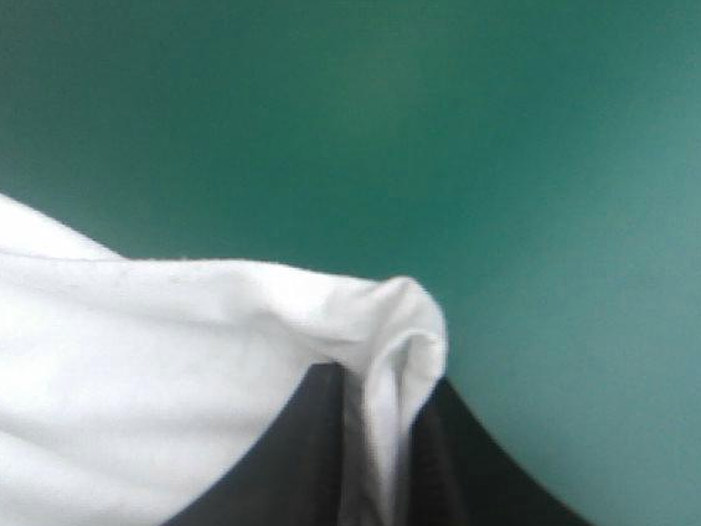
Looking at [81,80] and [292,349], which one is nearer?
[292,349]

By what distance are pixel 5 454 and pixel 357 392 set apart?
68 millimetres

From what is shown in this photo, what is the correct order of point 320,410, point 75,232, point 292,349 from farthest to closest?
point 75,232 > point 292,349 > point 320,410

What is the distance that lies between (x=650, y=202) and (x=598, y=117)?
2.3cm

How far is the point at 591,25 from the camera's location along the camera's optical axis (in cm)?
14.5

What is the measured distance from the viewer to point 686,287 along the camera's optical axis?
0.401 ft

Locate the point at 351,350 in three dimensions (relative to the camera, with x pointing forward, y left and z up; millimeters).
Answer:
(116, 0, -17)

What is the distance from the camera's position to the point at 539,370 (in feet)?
0.40

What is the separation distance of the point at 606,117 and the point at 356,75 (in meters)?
0.06

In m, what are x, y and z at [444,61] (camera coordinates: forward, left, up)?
(0.149, -0.023, 0.050)

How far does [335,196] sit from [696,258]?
0.08 metres

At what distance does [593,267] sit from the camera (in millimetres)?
127

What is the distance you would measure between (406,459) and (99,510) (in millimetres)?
58

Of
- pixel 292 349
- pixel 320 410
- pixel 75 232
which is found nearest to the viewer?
pixel 320 410

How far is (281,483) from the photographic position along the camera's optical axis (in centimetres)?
7.9

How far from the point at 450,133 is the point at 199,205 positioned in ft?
0.20

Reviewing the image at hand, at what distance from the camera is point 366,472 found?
0.11m

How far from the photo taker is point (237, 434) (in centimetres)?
11.7

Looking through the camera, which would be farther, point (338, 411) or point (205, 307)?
point (205, 307)

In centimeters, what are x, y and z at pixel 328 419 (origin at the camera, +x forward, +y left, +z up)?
(9.6, 0.3, -2.4)

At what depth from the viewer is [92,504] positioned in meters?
0.12

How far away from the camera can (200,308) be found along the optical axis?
12.4 cm
